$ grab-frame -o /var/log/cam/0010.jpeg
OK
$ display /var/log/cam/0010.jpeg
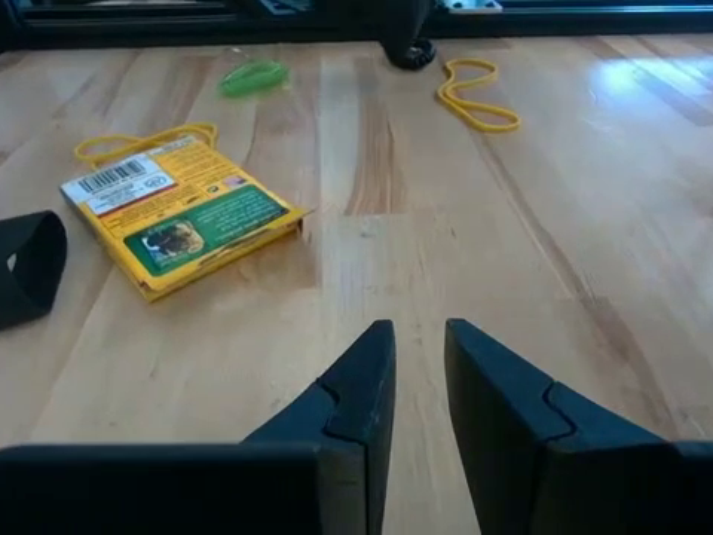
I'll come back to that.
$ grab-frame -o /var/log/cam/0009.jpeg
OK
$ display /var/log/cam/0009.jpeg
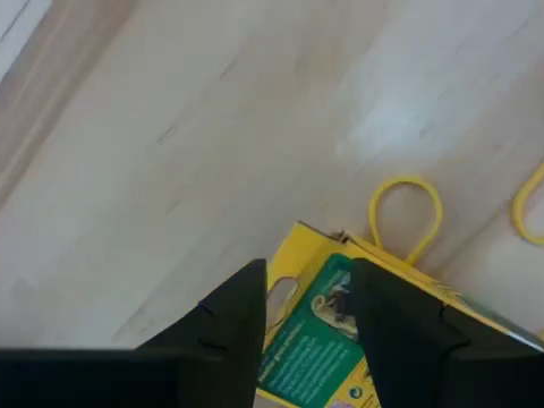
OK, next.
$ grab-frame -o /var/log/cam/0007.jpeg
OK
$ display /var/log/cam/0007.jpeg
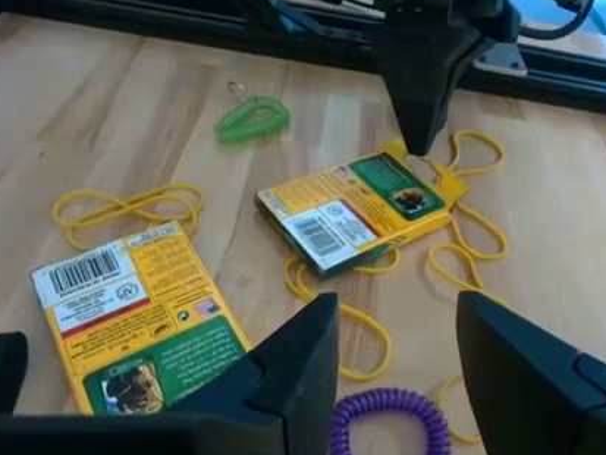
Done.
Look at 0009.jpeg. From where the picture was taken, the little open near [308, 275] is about 11.7 centimetres away.
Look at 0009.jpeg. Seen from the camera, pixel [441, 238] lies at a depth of 12.9 centimetres.
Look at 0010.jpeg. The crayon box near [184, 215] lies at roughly 21.4 centimetres from the camera.
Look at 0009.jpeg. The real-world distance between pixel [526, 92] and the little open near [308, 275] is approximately 9.1 centimetres.
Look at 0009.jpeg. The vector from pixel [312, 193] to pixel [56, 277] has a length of 9.9 centimetres.
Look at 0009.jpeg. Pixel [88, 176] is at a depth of 12.6 centimetres.
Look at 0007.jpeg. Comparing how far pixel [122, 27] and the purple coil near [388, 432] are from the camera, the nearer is the purple coil near [388, 432].
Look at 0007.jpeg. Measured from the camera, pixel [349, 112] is 37.4 centimetres away.
